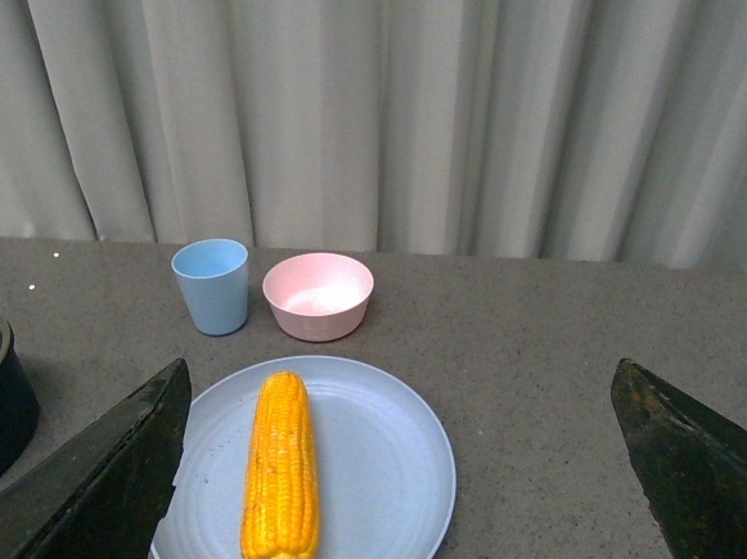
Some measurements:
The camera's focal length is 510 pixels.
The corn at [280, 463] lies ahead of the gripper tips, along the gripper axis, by 16 centimeters.
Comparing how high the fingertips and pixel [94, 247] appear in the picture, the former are lower.
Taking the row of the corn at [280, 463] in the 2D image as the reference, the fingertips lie above it.
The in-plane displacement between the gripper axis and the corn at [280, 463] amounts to 6 centimeters left and 23 centimeters down.
